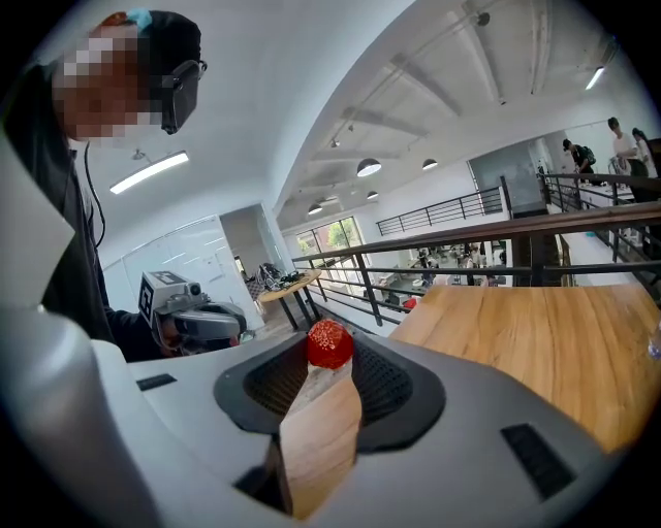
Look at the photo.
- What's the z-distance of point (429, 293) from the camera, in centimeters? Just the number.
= 62.1
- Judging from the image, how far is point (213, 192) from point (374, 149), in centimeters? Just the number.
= 365.4
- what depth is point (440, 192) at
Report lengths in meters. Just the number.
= 3.651
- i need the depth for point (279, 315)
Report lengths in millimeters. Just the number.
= 2744
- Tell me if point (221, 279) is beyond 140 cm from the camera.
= Yes.
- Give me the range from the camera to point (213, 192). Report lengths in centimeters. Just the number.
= 196.9
